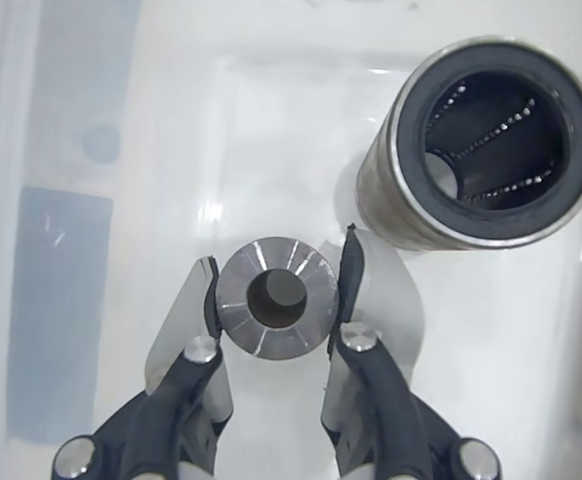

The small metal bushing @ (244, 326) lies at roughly 10cm from the camera.
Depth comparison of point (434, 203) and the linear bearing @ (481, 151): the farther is the linear bearing @ (481, 151).
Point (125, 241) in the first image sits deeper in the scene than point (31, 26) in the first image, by 9cm.
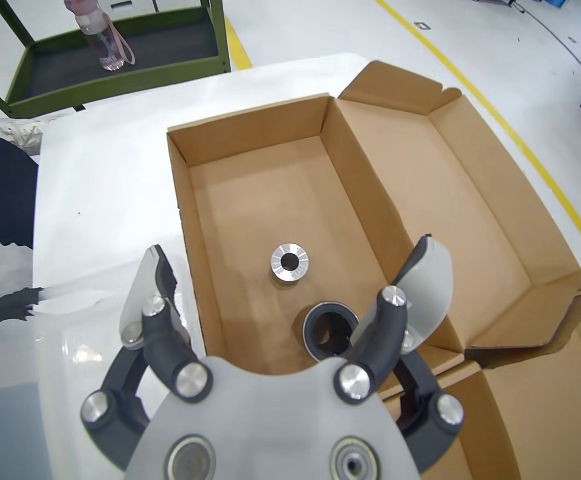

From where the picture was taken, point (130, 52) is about 64cm away.
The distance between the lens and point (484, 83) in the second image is 129cm.
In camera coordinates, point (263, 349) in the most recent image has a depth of 23cm.
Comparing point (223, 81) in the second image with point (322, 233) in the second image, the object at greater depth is point (223, 81) in the second image.
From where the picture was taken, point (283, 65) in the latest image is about 38cm away.
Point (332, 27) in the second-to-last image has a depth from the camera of 15cm.
